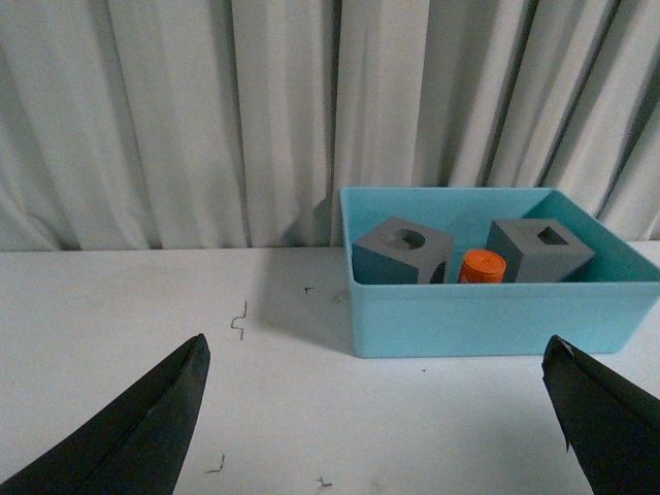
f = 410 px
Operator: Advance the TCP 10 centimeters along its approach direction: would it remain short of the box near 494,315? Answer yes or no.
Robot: yes
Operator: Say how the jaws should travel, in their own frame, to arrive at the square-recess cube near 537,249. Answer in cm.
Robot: 23.5 centimeters right, 16.5 centimeters down, 33.9 centimeters forward
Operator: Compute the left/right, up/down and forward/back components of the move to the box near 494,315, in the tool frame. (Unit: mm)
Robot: 155 millimeters right, 186 millimeters down, 244 millimeters forward
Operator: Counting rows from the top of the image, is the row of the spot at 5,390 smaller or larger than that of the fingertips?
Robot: larger
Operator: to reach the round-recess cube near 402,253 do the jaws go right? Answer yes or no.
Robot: yes
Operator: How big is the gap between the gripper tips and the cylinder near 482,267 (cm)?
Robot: roughly 37.9 centimeters
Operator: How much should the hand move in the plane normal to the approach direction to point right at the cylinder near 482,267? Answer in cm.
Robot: 15.7 centimeters right, 16.7 centimeters down
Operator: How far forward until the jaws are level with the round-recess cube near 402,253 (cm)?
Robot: roughly 32.6 centimeters
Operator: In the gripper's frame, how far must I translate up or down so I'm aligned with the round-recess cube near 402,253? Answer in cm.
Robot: 16.3 centimeters down
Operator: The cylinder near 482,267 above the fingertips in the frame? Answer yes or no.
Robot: yes
